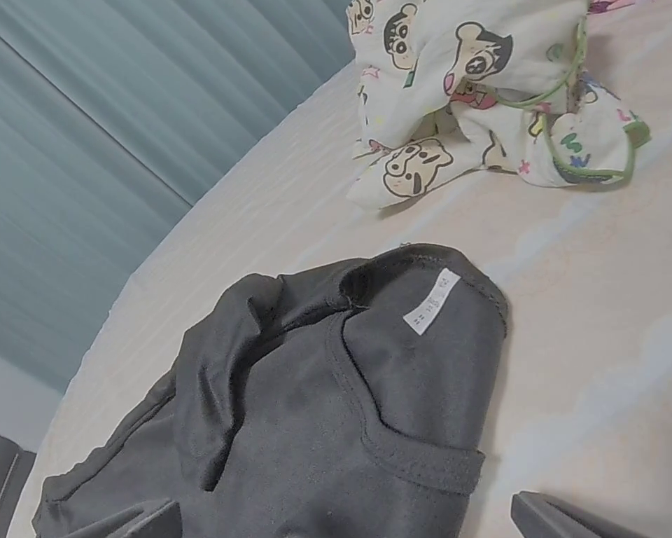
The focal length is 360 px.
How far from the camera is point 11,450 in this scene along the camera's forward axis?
147.3 centimetres

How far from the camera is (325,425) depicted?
0.525 feet

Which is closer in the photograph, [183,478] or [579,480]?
[579,480]

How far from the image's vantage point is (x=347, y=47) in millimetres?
1413

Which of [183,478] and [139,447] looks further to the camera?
[139,447]

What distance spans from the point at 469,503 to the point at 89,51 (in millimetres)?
1813

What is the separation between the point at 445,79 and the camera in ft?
0.620

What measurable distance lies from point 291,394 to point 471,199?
0.502 ft

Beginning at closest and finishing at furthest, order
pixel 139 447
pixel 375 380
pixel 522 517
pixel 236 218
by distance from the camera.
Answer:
pixel 522 517
pixel 375 380
pixel 139 447
pixel 236 218

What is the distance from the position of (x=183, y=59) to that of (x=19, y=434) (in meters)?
2.217

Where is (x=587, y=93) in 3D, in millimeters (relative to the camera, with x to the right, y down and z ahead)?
(136, -100, 168)

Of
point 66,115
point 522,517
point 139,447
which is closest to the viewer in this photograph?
point 522,517

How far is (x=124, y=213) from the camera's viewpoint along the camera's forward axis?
1566mm

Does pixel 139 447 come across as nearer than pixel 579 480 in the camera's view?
No

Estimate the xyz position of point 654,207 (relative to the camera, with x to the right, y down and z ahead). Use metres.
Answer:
(0.135, -0.031, 0.125)

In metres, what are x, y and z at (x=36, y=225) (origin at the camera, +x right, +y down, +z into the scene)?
(-1.467, -0.263, 1.489)

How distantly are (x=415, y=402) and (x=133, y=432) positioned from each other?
1.009 feet

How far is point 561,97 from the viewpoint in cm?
17.1

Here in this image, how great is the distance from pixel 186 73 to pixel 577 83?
1551 millimetres

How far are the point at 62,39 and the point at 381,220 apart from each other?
1720mm

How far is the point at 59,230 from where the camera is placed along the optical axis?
1.532 meters

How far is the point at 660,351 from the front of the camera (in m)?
0.091

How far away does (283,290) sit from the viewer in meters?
0.245
